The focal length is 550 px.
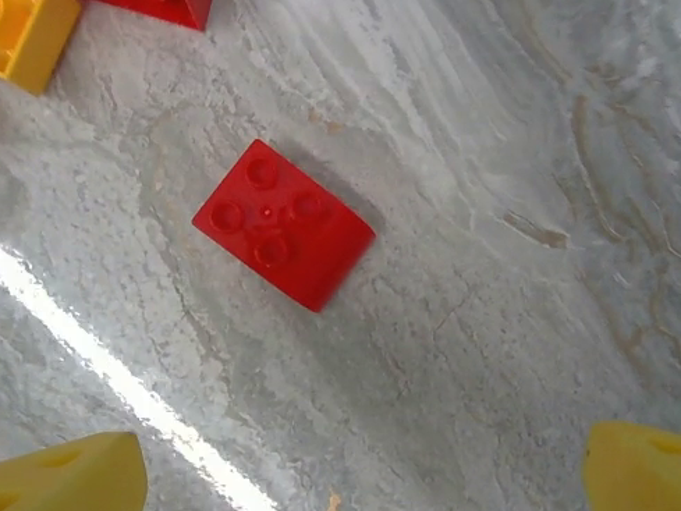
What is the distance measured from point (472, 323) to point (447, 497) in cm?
5.9

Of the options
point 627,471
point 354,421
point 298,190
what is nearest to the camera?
point 627,471

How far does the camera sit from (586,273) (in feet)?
0.609

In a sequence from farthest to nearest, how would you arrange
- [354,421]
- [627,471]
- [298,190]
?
1. [354,421]
2. [298,190]
3. [627,471]

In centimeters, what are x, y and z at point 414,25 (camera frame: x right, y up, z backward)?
(2.5, 7.7, -18.0)

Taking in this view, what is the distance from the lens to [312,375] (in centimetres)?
17.9

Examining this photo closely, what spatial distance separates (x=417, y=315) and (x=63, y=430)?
0.389ft

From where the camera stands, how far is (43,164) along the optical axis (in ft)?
0.564

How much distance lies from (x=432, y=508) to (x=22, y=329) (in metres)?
0.145

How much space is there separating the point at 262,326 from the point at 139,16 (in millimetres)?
107

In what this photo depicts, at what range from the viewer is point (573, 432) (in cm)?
18.6

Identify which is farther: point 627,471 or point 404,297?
point 404,297

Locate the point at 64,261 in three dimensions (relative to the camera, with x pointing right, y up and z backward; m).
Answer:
(-0.087, -0.002, -0.173)

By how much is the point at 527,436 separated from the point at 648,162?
0.344 feet

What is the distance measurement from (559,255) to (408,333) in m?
0.059

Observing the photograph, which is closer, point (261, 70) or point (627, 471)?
point (627, 471)

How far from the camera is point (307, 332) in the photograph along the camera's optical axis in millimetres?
179

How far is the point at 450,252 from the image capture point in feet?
0.597

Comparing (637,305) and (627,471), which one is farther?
(637,305)

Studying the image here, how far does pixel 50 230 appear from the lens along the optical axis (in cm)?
17.2

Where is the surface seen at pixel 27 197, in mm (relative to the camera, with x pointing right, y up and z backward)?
(-98, 18, -172)

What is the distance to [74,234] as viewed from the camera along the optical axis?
17.3 centimetres

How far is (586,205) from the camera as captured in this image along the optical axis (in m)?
0.185
